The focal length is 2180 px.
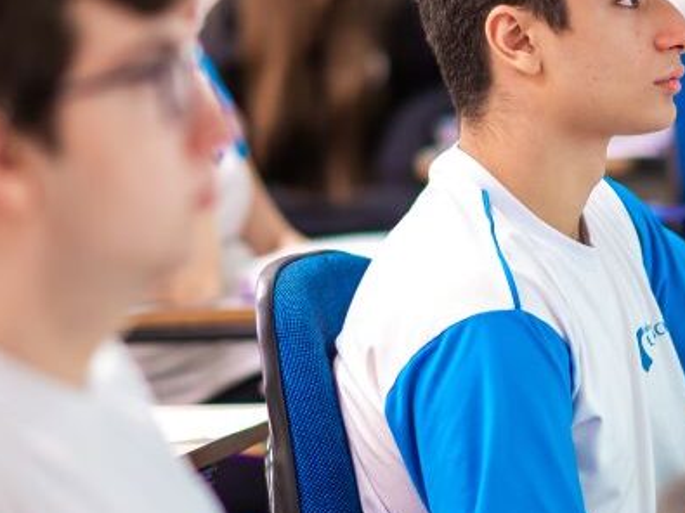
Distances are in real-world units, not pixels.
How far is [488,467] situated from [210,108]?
2.19 feet

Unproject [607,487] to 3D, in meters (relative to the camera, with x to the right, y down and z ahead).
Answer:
(0.24, 0.21, 1.95)

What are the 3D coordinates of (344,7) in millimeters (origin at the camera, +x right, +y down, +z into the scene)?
(5, -614, 5388)

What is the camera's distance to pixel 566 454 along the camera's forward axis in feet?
5.94

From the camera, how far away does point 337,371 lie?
2.02 metres

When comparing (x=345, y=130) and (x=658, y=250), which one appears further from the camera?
(x=345, y=130)

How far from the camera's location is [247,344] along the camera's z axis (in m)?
3.68

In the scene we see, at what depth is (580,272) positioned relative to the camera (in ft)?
6.58

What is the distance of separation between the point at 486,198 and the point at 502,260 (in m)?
0.10

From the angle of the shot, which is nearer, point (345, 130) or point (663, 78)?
point (663, 78)

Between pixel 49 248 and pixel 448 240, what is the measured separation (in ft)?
2.84

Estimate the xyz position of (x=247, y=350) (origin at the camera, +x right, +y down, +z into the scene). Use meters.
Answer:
(-0.16, 0.16, 3.73)

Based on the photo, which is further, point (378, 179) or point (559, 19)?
point (378, 179)

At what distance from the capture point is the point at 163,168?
1127 mm

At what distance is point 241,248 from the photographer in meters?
3.94

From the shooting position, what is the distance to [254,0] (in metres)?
5.33

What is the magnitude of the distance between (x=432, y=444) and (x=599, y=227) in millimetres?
403

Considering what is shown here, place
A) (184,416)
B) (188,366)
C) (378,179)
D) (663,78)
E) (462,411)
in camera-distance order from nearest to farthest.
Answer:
(462,411) < (663,78) < (184,416) < (188,366) < (378,179)

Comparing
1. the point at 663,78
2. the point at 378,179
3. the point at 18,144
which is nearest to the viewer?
the point at 18,144

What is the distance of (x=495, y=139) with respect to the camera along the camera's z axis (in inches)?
81.8

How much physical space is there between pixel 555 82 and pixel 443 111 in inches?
129

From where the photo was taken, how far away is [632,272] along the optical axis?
211 cm

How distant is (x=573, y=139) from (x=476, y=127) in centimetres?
10
